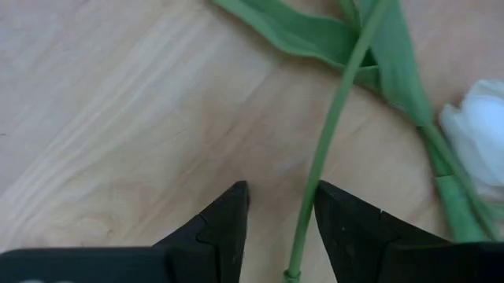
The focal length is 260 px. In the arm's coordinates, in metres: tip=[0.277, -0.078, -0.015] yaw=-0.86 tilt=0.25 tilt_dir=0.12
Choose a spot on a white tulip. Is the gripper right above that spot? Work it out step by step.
White tulip: at (482, 134)
Where the gripper would land: (277, 188)
Offset right in the picture ≈ 0.072 m
Offset up in the picture ≈ 0.025 m
Picture right, in the arm's axes = (cos(yaw), sin(yaw)) = (cos(-0.86), sin(-0.86)) = (0.652, -0.758)
Picture up, in the arm's axes = (-sin(yaw), cos(yaw)) = (0.758, 0.652)
Move = offset right × picture right + offset up × picture up = 0.072 × (0.652, -0.758) + 0.025 × (0.758, 0.652) = (0.066, -0.038) m
Target = tip + move = (0.277, -0.078) + (0.066, -0.038) = (0.343, -0.116) m
Distance to move = √(0.066² + (-0.038)²) = 0.076 m
Lined up (within 0.02 m)? 0.076 ≥ 0.02, so no
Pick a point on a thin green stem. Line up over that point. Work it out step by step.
Thin green stem: at (319, 166)
Where the gripper would land: (277, 188)
Offset right in the picture ≈ 0.015 m
Offset up in the picture ≈ 0.012 m
Picture right, in the arm's axes = (cos(yaw), sin(yaw)) = (cos(-0.86), sin(-0.86)) = (0.652, -0.758)
Picture up, in the arm's axes = (-sin(yaw), cos(yaw)) = (0.758, 0.652)
Move = offset right × picture right + offset up × picture up = 0.015 × (0.652, -0.758) + 0.012 × (0.758, 0.652) = (0.019, -0.004) m
Target = tip + move = (0.277, -0.078) + (0.019, -0.004) = (0.296, -0.082) m
Distance to move = √(0.019² + (-0.004)²) = 0.019 m
Lined up already (within 0.02 m)? 0.019 < 0.02, so yes
